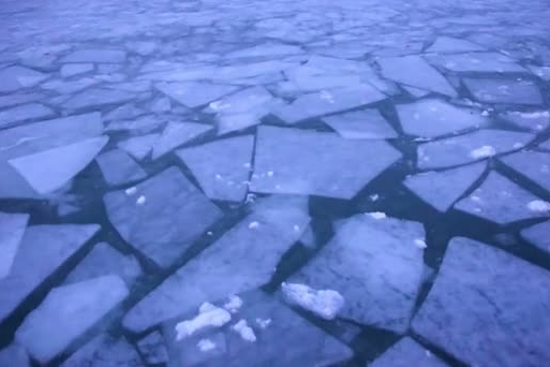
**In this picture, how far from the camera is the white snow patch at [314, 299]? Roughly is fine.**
272 cm.

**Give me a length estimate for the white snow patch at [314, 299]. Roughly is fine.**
38 cm.

